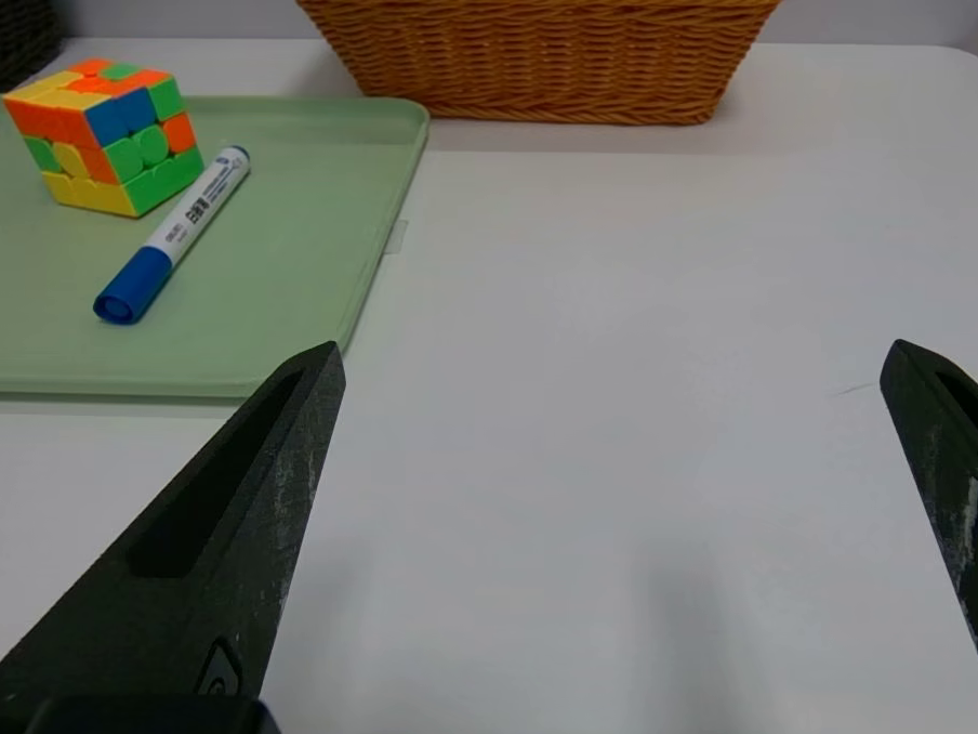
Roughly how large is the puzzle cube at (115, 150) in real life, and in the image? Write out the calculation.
Actual size ≈ 8.2 cm
Edges: (77, 63), (143, 213)
Size in the image = √((143 − 77)² + (213 − 63)²) = 164 px
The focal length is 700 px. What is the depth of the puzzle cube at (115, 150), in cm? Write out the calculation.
Depth = focal length × actual size / size in the image = 700 × 8.2 / 164 = 35.0 cm
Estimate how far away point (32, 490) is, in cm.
23.2
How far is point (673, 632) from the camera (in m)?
0.20
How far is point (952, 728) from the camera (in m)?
0.18
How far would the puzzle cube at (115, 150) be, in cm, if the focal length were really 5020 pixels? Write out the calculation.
Depth = focal length × actual size / size in the image = 5020 × 8.2 / 164 = 251.0 cm
